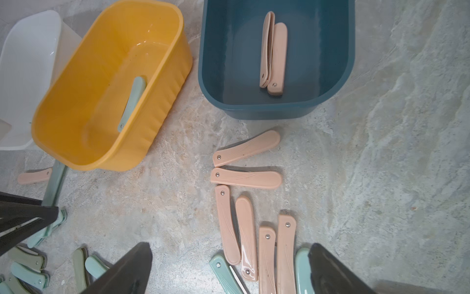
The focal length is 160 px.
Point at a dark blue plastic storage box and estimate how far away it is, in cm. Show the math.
Position in the image: (341, 63)
Opposite edges: (199, 60), (354, 60)
Apparent size = 354 - 199 = 155 px
Actual size: about 16.6 cm
Depth = focal length * actual size / apparent size = 160 * 16.6 / 155 = 17.1 cm
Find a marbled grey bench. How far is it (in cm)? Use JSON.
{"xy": [381, 178], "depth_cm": 19.7}
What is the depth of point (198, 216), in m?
0.252
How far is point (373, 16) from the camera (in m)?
0.223
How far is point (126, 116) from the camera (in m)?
0.286
